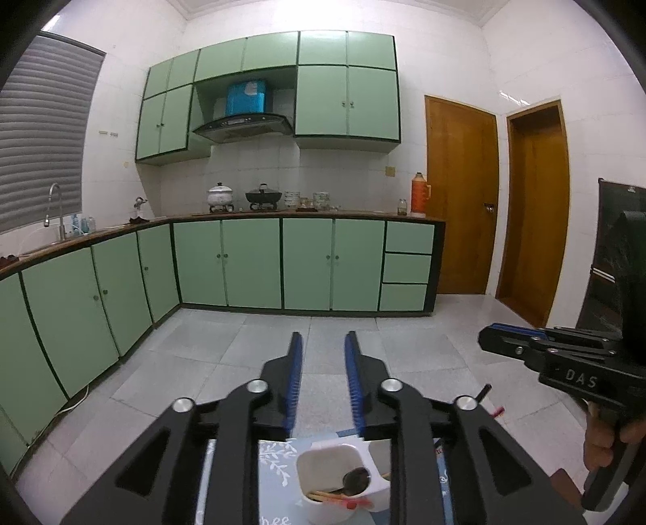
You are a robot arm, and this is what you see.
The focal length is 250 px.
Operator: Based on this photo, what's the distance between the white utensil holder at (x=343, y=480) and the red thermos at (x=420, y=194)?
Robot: 6.2 feet
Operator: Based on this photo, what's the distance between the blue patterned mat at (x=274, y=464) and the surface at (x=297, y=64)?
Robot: 7.2 feet
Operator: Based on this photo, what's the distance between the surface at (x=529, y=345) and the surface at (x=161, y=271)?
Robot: 6.7 feet
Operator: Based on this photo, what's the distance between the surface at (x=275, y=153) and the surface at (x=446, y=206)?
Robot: 5.5 feet
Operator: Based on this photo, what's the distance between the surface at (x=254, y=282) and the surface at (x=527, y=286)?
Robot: 8.5 feet
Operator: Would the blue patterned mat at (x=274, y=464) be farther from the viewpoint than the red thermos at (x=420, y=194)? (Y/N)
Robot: N
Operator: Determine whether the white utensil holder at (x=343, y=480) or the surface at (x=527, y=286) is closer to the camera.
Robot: the white utensil holder at (x=343, y=480)
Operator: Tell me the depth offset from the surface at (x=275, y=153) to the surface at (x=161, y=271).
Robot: -1.4 feet
